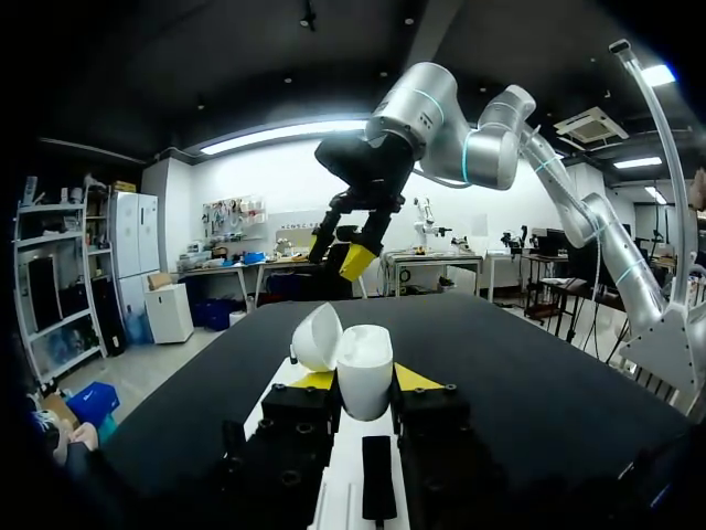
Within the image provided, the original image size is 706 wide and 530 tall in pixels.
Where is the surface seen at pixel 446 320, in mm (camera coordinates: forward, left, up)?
(510, -177, -98)

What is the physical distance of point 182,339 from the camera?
1878 mm

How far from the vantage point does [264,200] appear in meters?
2.95

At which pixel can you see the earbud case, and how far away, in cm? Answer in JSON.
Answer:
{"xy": [364, 374], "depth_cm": 9.4}

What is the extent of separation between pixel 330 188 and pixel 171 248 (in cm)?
255.0

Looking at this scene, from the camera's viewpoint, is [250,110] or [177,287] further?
[250,110]

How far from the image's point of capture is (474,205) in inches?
119.74

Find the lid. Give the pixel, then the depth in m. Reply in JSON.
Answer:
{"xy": [318, 337], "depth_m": 0.105}

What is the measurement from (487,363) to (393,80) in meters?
3.17

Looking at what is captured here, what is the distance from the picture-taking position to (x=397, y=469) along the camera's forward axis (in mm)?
143

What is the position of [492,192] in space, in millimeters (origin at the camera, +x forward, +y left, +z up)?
(3025, -1878, 1299)

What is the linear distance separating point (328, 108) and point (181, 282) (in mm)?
3100

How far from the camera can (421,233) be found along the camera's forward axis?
2771 mm

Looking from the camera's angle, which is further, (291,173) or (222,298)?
(291,173)

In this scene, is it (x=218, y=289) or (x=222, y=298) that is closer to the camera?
(x=222, y=298)

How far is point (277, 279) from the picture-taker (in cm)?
253.2

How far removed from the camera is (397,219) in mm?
3041

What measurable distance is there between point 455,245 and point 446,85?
240.9 cm

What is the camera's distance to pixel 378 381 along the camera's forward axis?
0.10 meters
